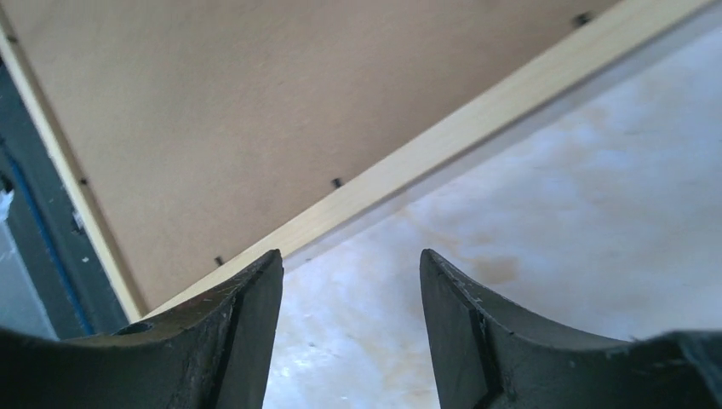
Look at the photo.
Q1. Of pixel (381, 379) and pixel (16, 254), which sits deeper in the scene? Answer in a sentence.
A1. Pixel (16, 254) is further.

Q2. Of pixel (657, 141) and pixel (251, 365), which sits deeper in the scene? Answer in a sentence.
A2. Pixel (657, 141) is further.

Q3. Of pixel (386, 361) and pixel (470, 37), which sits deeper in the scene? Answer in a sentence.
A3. Pixel (386, 361) is further.

